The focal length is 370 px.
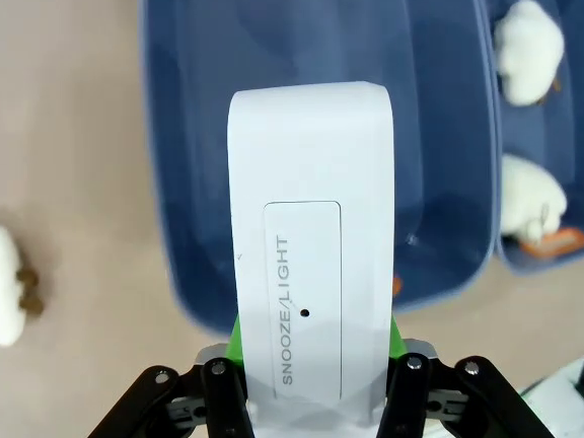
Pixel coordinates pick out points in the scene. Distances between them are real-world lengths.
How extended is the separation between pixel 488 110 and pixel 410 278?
0.125 metres

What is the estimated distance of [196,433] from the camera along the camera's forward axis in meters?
0.323

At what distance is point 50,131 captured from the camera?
0.248 meters

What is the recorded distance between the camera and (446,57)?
0.752 ft

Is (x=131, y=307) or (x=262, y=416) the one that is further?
(x=131, y=307)

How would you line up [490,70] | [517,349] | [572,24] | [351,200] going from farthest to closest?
[517,349]
[572,24]
[490,70]
[351,200]

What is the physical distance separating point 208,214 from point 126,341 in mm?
142

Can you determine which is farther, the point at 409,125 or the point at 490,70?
the point at 409,125

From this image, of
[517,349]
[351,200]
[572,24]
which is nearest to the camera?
[351,200]

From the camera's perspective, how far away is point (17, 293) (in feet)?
0.794

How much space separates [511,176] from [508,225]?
4.0 centimetres

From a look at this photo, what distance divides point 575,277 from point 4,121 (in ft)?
2.098

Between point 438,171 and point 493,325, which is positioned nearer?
point 438,171

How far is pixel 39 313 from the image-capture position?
0.849 ft

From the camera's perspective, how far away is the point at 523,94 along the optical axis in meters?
0.248

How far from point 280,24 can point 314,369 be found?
24.3 centimetres

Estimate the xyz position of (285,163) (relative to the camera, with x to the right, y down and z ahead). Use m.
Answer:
(-0.002, -0.015, 0.099)

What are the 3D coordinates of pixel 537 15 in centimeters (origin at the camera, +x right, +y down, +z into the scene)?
(21.2, -17.7, 23.2)

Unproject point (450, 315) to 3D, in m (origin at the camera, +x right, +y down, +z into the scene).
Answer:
(0.159, 0.098, 0.338)

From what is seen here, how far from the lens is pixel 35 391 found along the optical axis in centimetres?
28.8

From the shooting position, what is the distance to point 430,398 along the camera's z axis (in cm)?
9.6

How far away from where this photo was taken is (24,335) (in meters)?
0.276

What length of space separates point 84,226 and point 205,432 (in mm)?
230
